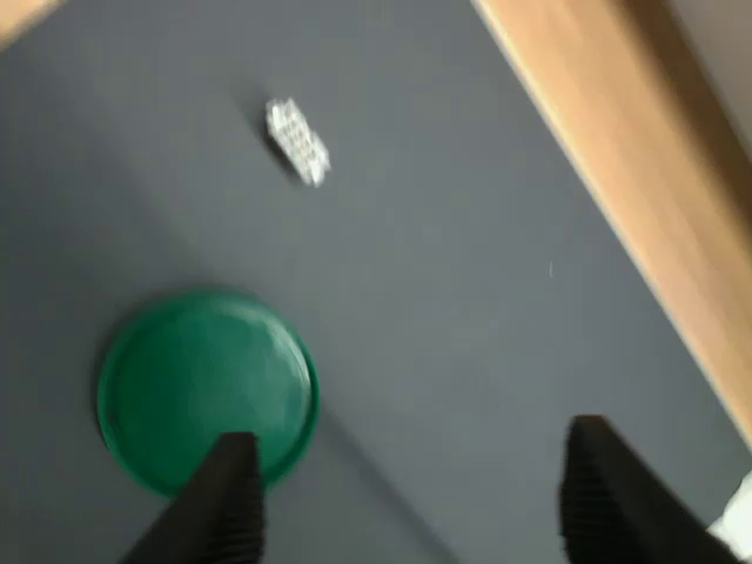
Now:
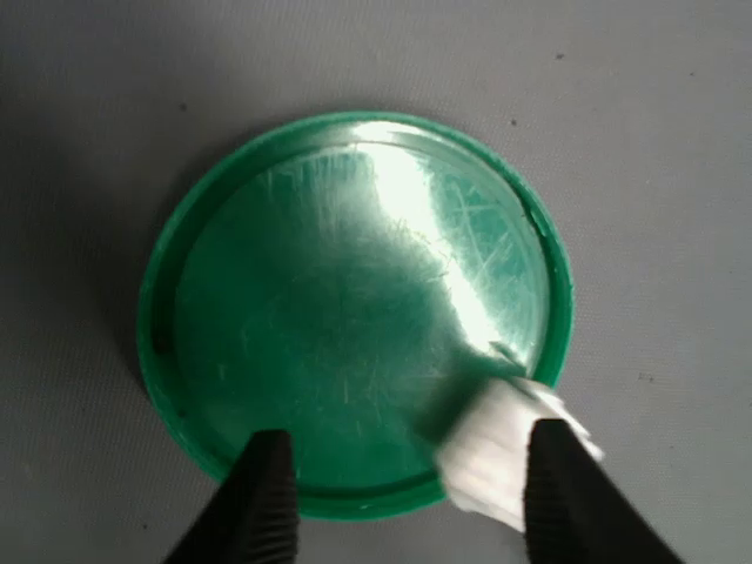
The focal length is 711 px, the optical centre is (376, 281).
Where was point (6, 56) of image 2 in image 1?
[38, 292]
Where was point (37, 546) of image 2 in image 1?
[52, 539]
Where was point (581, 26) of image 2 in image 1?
[305, 250]
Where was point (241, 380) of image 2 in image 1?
[156, 435]
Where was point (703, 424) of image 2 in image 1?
[415, 441]
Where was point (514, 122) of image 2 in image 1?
[281, 295]
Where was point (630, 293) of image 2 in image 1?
[357, 372]
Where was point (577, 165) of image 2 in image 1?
[316, 312]
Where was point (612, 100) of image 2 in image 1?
[328, 281]
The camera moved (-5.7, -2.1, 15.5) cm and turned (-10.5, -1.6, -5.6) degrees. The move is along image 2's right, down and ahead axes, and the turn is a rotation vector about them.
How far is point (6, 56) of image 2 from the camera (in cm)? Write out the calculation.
Same point in image 1: (38, 292)
Lens distortion: small
With the camera's turn undone = (38, 292) rotated by (10.5, 1.6, 5.6) degrees = (63, 129)
Shift in y = 129 − 56 = 73 px
Pixels from centre = 129 − 281 = -152 px
Depth = (focal length × move down − pixels from centre × move ahead) ÷ shift = (711 × (-2.1) − (-152) × 15.5) ÷ 73 = (-1493.1 − (-2356)) ÷ 73 = 862.9 ÷ 73 = 11.8 cm
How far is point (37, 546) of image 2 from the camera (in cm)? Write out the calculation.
Same point in image 1: (52, 539)
Lens distortion: small
With the camera's turn undone = (52, 539) rotated by (10.5, 1.6, 5.6) degrees = (73, 368)
Shift in y = 368 − 546 = -178 px
Pixels from centre = 368 − 281 = 87 px
Depth = (focal length × move down − pixels from centre × move ahead) ÷ shift = (711 × (-2.1) − 87 × 15.5) ÷ (-178) = (-1493.1 − 1348.5) ÷ (-178) = -2841.6 ÷ (-178) = 16.0 cm
